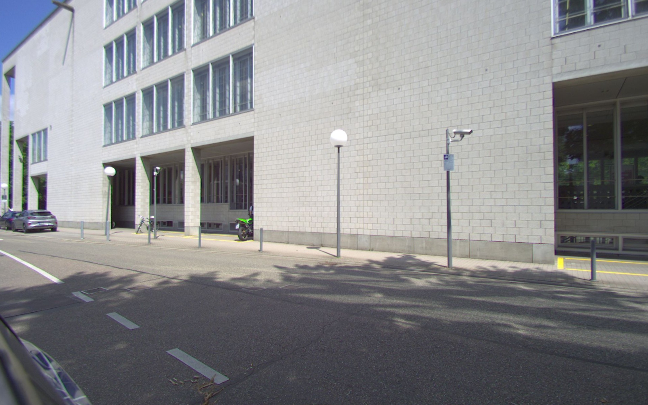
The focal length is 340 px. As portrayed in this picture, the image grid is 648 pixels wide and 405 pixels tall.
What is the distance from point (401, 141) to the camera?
11.3m

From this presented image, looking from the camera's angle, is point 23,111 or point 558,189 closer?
point 558,189

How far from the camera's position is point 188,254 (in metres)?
10.9

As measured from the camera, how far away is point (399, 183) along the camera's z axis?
11308 millimetres

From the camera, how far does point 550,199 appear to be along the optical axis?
8.89 meters

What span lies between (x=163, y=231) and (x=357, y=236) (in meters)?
13.7

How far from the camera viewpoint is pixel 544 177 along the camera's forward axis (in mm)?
8986

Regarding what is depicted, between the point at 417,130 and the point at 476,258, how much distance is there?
426cm

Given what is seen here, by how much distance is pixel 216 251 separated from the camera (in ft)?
39.3

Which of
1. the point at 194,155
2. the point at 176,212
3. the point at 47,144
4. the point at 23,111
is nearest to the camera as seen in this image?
the point at 194,155

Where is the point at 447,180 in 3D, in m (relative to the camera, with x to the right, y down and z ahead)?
(3.97, -0.64, 10.44)

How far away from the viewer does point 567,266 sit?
7.89 meters

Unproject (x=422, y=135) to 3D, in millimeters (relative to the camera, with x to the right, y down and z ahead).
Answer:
(3355, -2069, 10895)

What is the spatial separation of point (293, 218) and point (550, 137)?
9.08 metres

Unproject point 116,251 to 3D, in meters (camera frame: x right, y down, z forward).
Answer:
(-7.06, 1.71, 11.77)

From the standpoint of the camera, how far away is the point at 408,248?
438 inches

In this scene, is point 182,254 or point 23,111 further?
point 23,111

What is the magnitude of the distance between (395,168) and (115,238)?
542 inches

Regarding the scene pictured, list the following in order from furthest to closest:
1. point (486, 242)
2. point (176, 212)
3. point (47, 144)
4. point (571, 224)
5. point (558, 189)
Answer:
1. point (47, 144)
2. point (176, 212)
3. point (571, 224)
4. point (486, 242)
5. point (558, 189)

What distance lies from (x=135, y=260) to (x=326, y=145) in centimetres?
753

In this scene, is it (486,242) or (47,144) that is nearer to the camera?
(486,242)

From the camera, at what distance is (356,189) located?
12.3m

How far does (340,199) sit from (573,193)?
771 cm
